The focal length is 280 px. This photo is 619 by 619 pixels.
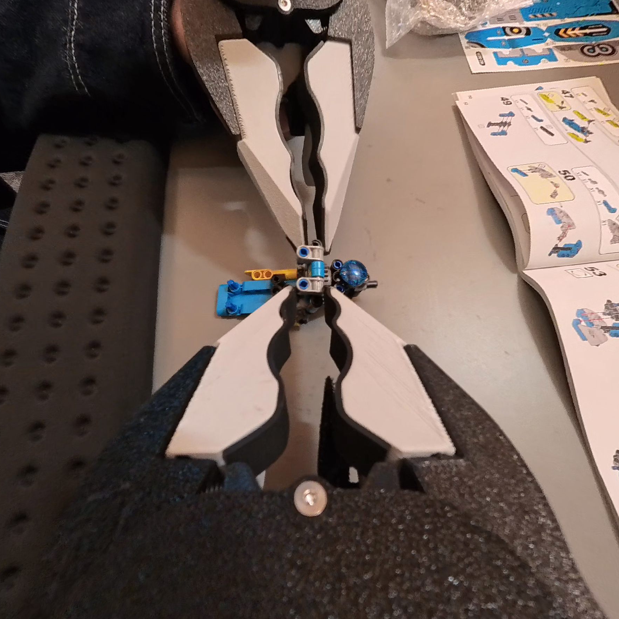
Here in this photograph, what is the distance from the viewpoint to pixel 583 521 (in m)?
0.148

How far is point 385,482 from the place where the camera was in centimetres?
5.6

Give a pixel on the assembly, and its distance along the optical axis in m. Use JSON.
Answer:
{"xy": [310, 270], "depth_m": 0.154}

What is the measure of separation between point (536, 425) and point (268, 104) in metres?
0.233

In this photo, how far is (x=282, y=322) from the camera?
4.13 inches

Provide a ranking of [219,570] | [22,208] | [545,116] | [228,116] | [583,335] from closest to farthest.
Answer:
[219,570], [228,116], [583,335], [22,208], [545,116]

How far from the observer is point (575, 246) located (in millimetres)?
190

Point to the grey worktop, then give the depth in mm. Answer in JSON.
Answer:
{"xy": [414, 237], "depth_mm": 216}

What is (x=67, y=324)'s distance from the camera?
0.580 feet

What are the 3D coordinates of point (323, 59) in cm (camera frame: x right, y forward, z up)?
(0.8, 14.4, 12.4)

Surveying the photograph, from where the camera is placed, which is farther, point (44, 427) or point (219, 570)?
point (44, 427)

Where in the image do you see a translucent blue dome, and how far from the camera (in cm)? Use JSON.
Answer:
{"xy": [353, 273], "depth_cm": 16.4}

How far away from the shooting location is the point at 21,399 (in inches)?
6.30

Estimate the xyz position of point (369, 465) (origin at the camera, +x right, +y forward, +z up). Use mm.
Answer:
(15, 69, -39)

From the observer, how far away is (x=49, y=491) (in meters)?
0.145

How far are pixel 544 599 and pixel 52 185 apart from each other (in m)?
0.313

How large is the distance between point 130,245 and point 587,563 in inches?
13.03

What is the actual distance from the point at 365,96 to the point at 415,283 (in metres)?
0.117

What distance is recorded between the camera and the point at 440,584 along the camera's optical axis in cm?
4.0

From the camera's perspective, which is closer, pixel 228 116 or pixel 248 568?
pixel 248 568
